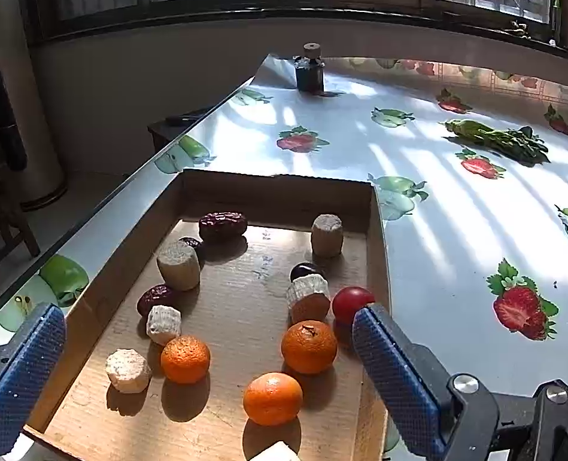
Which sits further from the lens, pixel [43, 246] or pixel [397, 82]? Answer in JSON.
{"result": "pixel [43, 246]"}
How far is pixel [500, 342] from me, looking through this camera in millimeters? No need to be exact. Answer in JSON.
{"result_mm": 244}
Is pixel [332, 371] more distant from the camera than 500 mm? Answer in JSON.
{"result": false}
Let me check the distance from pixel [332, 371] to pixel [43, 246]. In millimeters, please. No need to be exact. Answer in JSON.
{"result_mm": 1641}
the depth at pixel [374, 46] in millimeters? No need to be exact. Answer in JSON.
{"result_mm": 1212}
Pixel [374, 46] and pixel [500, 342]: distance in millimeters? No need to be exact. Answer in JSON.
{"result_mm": 1239}
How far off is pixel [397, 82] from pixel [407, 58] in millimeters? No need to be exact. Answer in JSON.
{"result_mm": 632}
